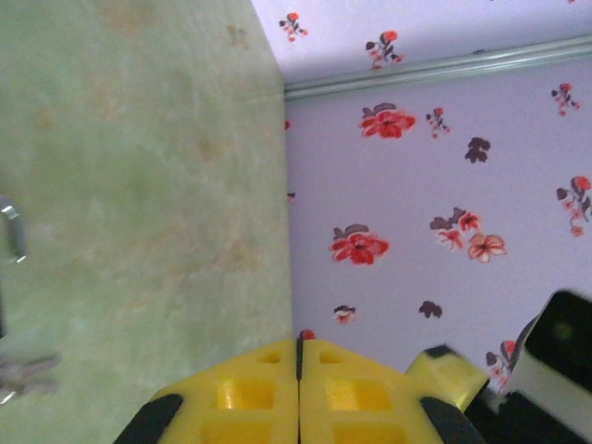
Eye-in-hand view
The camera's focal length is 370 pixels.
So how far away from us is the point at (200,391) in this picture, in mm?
Roughly 65 mm.

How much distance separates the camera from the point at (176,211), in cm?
Roughly 30.9 cm.

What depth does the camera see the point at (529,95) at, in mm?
Roughly 738 mm.

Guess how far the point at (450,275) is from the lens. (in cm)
Roughly 70.5 cm.

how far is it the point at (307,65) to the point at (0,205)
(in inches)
Roughly 27.7 in.

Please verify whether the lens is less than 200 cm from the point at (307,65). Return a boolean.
True

